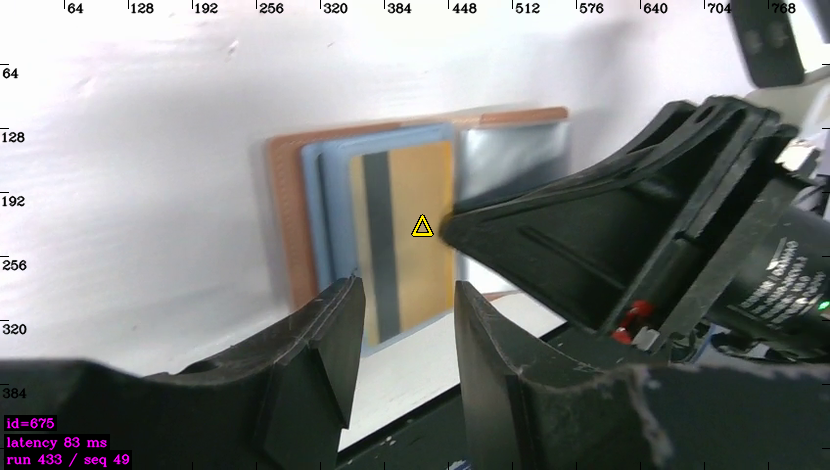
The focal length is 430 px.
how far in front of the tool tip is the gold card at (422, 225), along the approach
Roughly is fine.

Around 0.05 metres forward.

